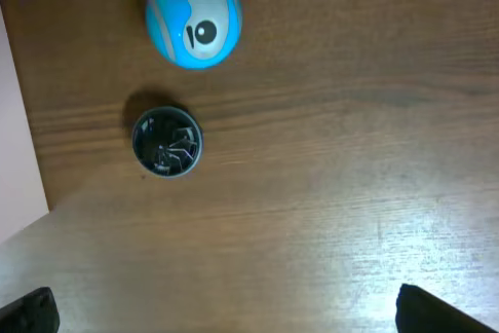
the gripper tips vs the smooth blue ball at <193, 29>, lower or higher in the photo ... lower
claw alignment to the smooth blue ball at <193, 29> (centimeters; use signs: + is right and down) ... -1, -7
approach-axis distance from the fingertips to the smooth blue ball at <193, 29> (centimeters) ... 14
